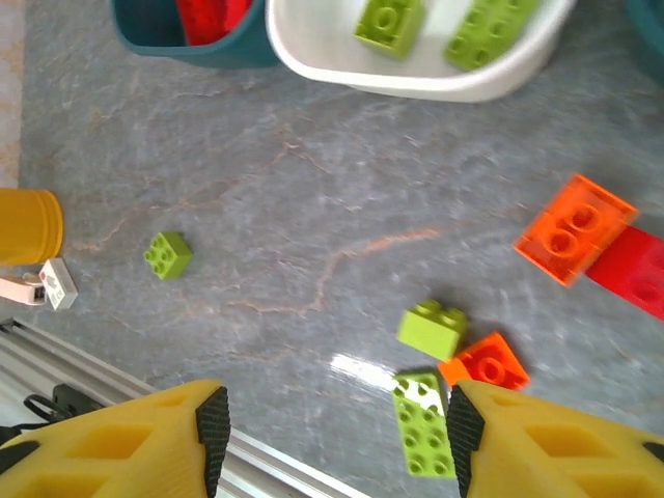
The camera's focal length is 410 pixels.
Which is nearer the gripper: the orange sloped lego at (586, 217), or the small green brick at (169, 254)?

the orange sloped lego

